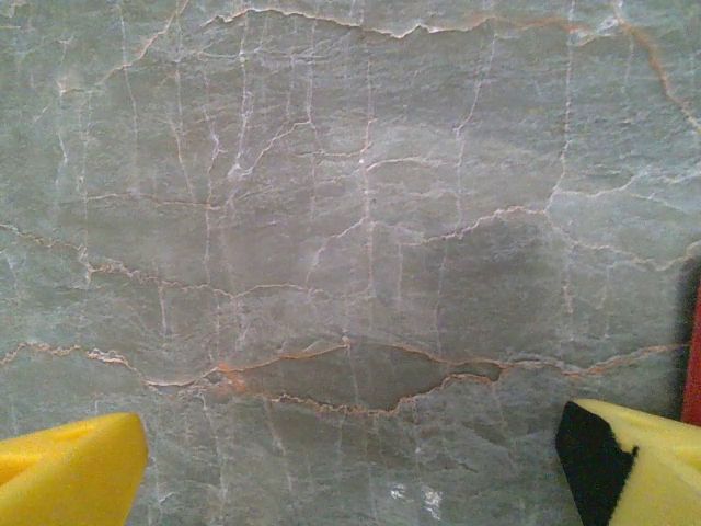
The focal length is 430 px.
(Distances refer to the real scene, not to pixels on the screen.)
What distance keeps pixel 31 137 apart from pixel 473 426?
0.523 feet

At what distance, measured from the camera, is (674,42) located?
0.292 feet

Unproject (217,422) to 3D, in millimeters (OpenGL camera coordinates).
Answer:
(-35, -44, -119)

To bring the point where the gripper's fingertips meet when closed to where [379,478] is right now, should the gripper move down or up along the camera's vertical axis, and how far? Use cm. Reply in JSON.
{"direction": "down", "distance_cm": 1.8}

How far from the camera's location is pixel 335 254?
10.9 cm

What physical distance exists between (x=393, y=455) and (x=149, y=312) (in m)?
0.079

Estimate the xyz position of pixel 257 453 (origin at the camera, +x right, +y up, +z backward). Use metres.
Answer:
(-0.023, -0.051, -0.115)

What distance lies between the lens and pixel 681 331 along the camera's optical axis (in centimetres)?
8.8

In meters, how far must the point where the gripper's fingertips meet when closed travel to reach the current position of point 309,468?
0.027

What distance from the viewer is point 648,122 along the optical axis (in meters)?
0.090

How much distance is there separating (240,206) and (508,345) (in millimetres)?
77

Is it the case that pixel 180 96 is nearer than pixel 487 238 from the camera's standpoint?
No

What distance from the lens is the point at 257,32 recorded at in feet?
0.382

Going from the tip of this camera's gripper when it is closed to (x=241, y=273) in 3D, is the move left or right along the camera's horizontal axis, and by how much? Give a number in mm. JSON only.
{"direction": "left", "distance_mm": 29}

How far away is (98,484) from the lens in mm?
78

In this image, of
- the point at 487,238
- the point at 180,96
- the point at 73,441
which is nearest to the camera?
the point at 73,441

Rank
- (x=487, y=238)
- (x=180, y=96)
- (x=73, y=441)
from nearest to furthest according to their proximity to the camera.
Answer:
(x=73, y=441) → (x=487, y=238) → (x=180, y=96)

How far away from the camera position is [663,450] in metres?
0.067

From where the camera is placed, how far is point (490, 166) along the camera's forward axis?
0.099 m

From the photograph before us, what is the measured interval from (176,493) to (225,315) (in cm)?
5.4

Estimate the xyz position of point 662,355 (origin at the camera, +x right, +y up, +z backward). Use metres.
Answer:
(0.066, -0.019, -0.089)

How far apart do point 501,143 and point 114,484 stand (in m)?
0.108

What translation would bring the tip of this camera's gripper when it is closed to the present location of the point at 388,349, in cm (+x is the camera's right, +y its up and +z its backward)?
(0.9, 1.4, -1.2)

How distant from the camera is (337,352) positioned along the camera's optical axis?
10.9cm

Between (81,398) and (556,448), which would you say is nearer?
(556,448)

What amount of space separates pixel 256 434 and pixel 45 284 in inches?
3.36

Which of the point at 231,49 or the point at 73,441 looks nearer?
the point at 73,441
